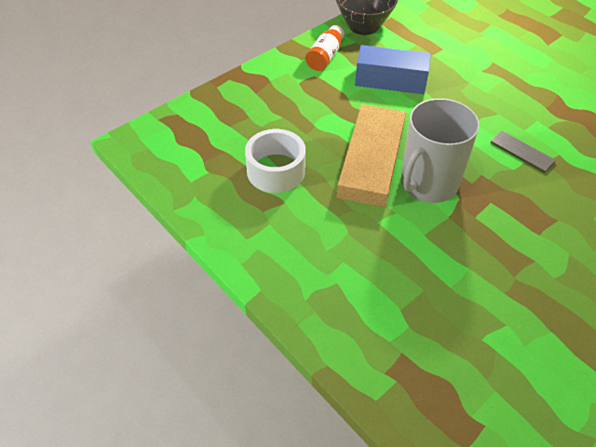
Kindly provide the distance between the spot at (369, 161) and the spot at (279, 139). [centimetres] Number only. 14.7
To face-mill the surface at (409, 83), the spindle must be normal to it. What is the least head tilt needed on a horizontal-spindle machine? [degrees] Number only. 0
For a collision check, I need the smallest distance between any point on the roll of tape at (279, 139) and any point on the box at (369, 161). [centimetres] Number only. 5.9
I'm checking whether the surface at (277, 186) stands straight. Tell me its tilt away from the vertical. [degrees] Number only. 0
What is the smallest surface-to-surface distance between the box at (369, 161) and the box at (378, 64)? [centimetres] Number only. 8.3
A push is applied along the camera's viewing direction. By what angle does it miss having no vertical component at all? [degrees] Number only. 51
